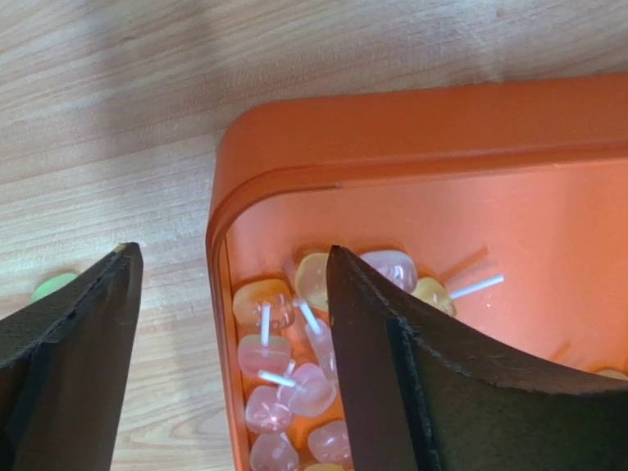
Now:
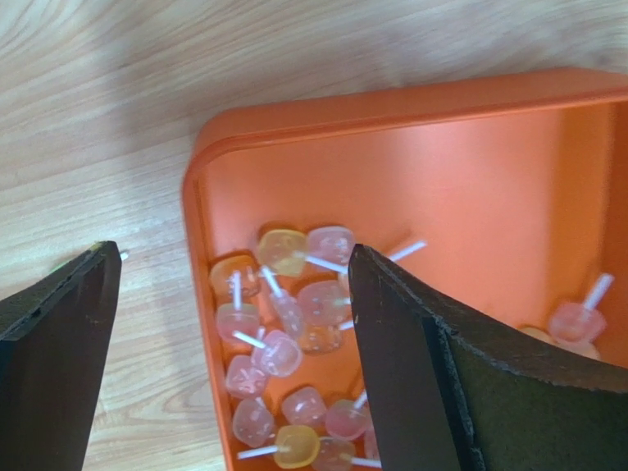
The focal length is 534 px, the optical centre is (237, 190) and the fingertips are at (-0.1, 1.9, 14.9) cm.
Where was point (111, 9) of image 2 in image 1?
out of view
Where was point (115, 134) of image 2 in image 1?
[116, 128]
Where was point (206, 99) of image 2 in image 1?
[239, 87]
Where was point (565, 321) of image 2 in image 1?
out of view
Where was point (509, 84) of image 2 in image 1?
out of view
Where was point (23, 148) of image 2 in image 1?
out of view
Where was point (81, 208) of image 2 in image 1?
[73, 216]
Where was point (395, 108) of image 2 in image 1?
[487, 123]
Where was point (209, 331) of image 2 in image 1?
[229, 363]
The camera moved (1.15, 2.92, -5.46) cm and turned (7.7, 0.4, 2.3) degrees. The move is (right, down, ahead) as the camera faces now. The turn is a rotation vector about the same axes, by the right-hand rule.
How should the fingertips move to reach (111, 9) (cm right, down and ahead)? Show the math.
Match in image 1: out of view, so can't triangulate
Depth ≈ 21.7 cm
Right of the camera = (x - centre x) × depth / focal length = (111 - 237) × 21.7 / 534 = -5.1 cm
Down from the camera = (y - centre y) × depth / focal length = (9 - 190) × 21.7 / 534 = -7.4 cm
From the fingertips = (right, down, depth) - fingertips = (-5.1, -7.4, 21.7) - (-0.1, 1.9, 14.9) = (-5.0, -9.3, 6.8) cm
If I closed now, would that point be between the fingertips? no
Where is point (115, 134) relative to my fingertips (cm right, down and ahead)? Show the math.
Match in image 1: (116, 128)
Lens distortion: small
Without the rotation = (116, 128) rotated by (-7.7, -0.4, -2.3) degrees = (112, 205)
Shift in y = 205 - 134 = 71 px
Pixels from centre = 205 - 190 = 15 px
Depth = (focal length × move down - pixels from centre × move ahead) / shift = (534 × 2.92 - 15 × (-5.46)) / 71 = (1559.28 - (-81.9)) / 71 = 1641.18 / 71 = 23.1 cm
Right of the camera = (x - centre x) × depth / focal length = (115 - 237) × 23.1 / 534 = -5.3 cm
Down from the camera = (y - centre y) × depth / focal length = (134 - 190) × 23.1 / 534 = -2.4 cm
From the fingertips = (right, down, depth) - fingertips = (-5.3, -2.4, 23.1) - (-0.1, 1.9, 14.9) = (-5.2, -4.3, 8.2) cm
If I closed now, would that point be between the fingertips? no
